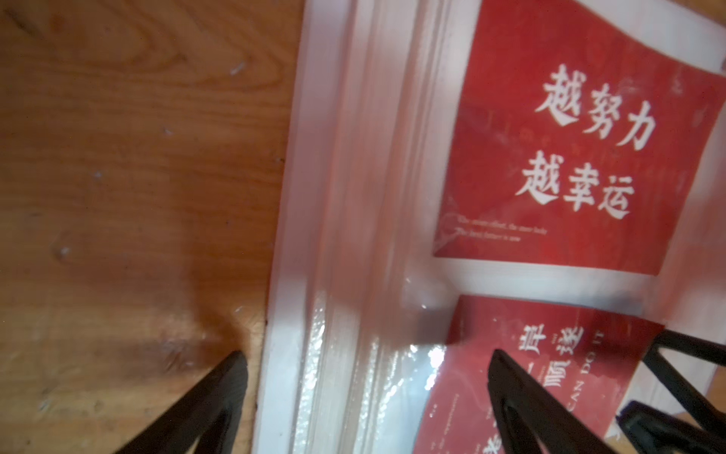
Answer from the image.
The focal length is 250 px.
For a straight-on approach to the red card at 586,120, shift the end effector 92 mm to the right and 76 mm up.
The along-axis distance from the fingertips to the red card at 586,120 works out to 50 mm.
